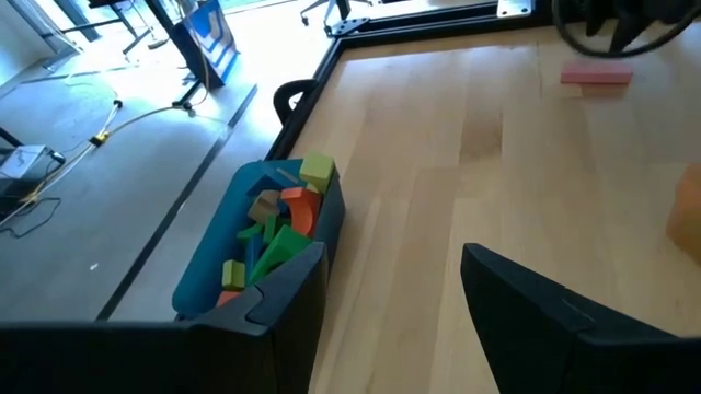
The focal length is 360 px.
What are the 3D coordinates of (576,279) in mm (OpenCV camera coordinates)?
(193, 69, 305)

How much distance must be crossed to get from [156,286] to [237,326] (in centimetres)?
185.5

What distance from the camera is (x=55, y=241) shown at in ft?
6.745

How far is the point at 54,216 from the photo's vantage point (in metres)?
2.226

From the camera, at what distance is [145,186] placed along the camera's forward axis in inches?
85.61

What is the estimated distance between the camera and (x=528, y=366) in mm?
70

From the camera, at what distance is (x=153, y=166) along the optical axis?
228.4 cm

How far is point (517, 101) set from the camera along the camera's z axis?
18.38 inches

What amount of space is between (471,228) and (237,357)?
0.346m

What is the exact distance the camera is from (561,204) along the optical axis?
1.163ft

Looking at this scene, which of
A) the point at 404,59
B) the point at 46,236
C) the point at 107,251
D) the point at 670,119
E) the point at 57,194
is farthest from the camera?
the point at 57,194

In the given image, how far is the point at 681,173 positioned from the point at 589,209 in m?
0.095

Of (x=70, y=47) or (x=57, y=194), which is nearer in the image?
(x=57, y=194)

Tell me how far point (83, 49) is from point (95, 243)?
3306 millimetres

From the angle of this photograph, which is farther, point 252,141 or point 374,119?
point 252,141

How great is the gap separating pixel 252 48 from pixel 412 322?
325.3 centimetres

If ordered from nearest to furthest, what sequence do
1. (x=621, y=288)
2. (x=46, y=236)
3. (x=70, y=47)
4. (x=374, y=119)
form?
(x=621, y=288) < (x=374, y=119) < (x=46, y=236) < (x=70, y=47)

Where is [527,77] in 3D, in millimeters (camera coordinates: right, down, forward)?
(243, -173, 492)

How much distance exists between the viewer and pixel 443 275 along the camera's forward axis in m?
0.341

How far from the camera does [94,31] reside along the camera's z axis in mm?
3765

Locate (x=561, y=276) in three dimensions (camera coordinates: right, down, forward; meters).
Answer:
(0.183, 0.067, 0.309)

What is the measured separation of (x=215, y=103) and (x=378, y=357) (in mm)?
2676

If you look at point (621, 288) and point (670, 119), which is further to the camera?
point (670, 119)
